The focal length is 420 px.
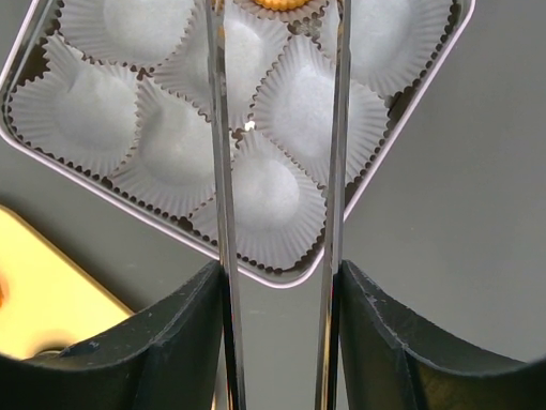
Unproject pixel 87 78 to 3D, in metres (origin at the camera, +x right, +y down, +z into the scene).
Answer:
(-0.102, -0.069, 0.234)

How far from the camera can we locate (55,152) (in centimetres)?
22.5

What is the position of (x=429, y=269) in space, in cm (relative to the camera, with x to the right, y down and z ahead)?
(10.5, 4.3, 27.5)

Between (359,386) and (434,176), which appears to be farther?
(434,176)

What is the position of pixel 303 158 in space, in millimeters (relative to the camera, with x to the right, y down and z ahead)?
(17, -25, 230)

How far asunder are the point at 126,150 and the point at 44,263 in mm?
107

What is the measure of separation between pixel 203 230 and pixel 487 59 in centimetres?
19.8

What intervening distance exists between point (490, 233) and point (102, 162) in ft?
0.800

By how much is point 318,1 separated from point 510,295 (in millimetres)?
226

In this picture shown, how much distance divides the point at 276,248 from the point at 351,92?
0.326 feet

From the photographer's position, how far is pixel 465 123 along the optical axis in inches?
10.09

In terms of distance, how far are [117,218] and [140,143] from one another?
60mm

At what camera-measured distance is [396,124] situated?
0.214 metres

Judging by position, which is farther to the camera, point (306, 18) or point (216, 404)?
point (216, 404)

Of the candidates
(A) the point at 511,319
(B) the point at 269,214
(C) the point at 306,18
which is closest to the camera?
(C) the point at 306,18

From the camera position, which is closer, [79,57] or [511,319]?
[79,57]

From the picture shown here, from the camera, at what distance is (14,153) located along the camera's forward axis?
26.6cm

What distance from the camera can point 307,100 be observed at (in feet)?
0.766

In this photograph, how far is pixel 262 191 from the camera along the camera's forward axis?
249 millimetres

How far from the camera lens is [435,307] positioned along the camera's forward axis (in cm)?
28.0

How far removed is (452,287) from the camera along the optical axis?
276 millimetres

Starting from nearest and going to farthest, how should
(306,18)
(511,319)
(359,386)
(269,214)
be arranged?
(359,386) < (306,18) < (269,214) < (511,319)

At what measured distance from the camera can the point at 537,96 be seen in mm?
252
